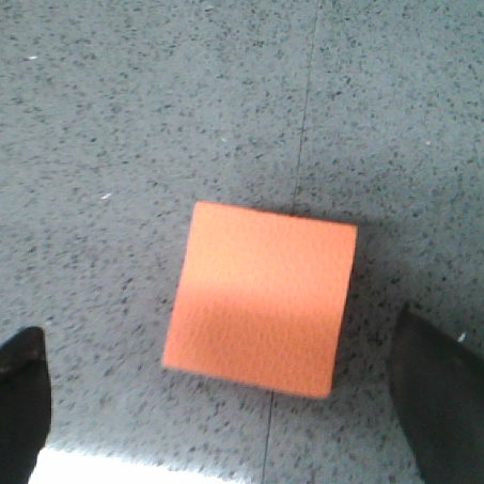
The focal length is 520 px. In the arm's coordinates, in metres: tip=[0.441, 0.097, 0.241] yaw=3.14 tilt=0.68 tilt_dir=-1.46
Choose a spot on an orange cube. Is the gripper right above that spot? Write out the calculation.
Orange cube: pixel (264, 285)
Where the gripper would land: (241, 369)
Gap right in the image ≈ 0.009 m
Gap up in the image ≈ 0.028 m
Image right, in the arm's axes = (cos(yaw), sin(yaw)) = (cos(3.14), sin(3.14)) = (-1.000, 0.002)
Image up, in the arm's axes = (-sin(yaw), cos(yaw)) = (-0.002, -1.000)
Move = gap right × image right + gap up × image up = 0.009 × (-1.000, 0.002) + 0.028 × (-0.002, -1.000) = (-0.009, -0.028) m
Target = tip + move = (0.441, 0.097) + (-0.009, -0.028) = (0.432, 0.069) m
Length of the move = √((-0.009)² + (-0.028)²) = 0.029 m
Lined up (within 0.02 m)? 0.029 ≥ 0.02, so no
